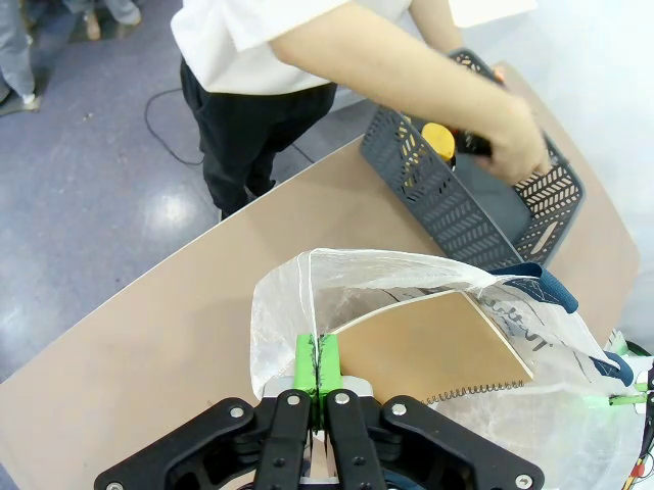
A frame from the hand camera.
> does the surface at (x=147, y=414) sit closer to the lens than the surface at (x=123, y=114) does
Yes
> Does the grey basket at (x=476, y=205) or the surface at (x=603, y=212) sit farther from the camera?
surface at (x=603, y=212)
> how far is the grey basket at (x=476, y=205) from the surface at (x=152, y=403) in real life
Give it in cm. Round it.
44
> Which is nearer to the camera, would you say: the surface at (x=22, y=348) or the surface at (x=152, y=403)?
surface at (x=152, y=403)
